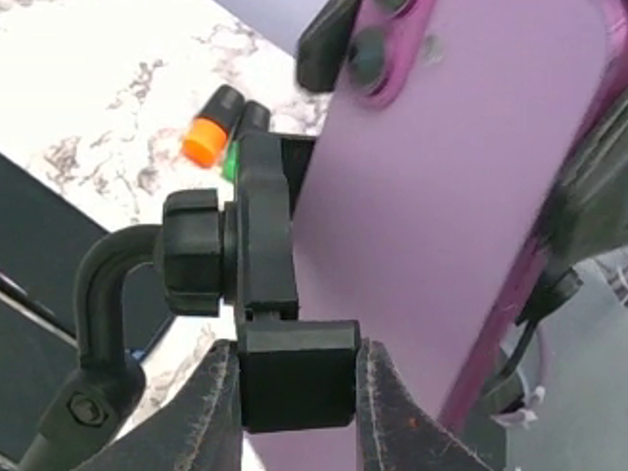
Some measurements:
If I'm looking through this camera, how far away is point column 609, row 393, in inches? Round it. Close to 26 inches.
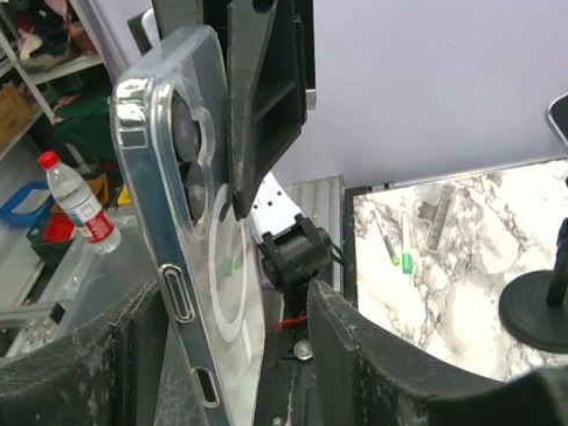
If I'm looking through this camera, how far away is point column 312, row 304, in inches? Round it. Close to 5 inches.
